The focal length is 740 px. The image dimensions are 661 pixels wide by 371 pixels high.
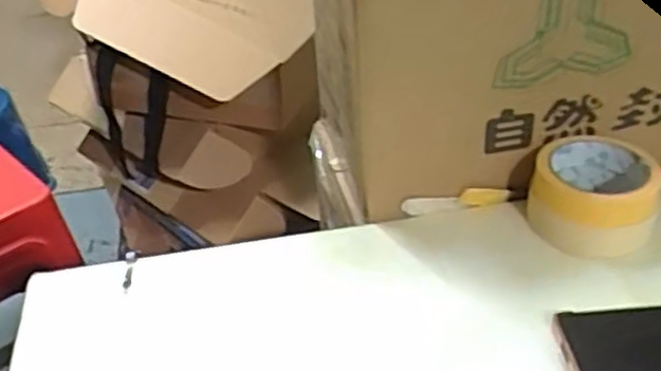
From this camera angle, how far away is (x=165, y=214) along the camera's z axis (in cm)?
97.1

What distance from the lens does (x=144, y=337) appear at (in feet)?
2.02

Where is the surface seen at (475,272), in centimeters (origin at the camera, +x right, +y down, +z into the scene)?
(11.6, 7.0, 59.6)

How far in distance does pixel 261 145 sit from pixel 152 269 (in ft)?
1.03

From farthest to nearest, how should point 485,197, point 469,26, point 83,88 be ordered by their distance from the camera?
1. point 83,88
2. point 469,26
3. point 485,197

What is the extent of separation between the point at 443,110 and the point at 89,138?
65.1cm

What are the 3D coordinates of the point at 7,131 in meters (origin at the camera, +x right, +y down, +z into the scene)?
(-0.824, -0.138, 1.905)

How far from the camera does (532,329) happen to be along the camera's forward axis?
0.53m

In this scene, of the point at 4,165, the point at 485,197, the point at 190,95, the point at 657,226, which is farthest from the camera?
the point at 4,165

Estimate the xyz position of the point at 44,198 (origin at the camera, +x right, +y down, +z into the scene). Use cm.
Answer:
(-45.4, 2.0, 118.4)

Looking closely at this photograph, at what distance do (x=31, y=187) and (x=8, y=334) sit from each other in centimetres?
39.3

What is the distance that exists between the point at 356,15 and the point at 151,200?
46.4cm

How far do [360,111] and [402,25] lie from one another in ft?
0.44

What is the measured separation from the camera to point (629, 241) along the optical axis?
0.57m

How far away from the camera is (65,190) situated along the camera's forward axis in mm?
2009

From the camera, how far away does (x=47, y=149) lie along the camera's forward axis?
2293mm

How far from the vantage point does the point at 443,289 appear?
0.59 metres

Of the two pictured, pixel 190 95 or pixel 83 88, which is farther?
pixel 83 88

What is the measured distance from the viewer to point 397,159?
1.997ft

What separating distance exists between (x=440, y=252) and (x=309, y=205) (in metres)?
0.30

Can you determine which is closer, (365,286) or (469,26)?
(365,286)

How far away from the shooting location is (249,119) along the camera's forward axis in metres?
0.88
